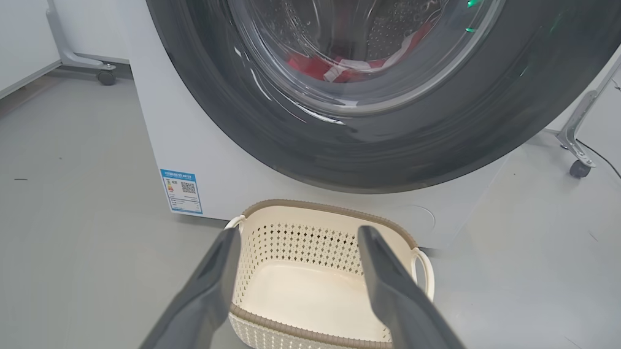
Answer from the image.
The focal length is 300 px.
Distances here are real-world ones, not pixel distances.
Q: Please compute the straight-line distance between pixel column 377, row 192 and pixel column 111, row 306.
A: 46.2 cm
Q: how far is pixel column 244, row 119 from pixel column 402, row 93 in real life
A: 22.1 cm
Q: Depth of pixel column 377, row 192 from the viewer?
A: 39.3 cm
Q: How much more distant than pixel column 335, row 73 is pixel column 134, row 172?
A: 25.5 cm
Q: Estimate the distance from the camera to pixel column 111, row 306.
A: 45.6 cm
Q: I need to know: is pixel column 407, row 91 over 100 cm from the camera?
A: no
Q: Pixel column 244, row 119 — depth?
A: 42.8 cm
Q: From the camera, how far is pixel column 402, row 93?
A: 43.2 cm
